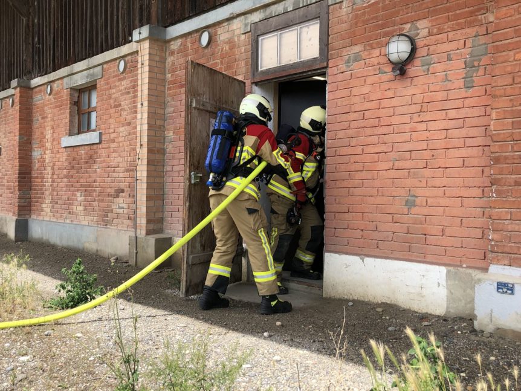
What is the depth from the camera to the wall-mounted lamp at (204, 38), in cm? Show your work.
Edges: (205, 29), (205, 48)
Physical span parallel to the image plane ~ 27.1 cm
Apparent span = 48 - 29 = 19 px
Focal length ~ 420 px
Depth = focal length * physical span / apparent span = 420 * 27.1 / 19 = 599.1 cm
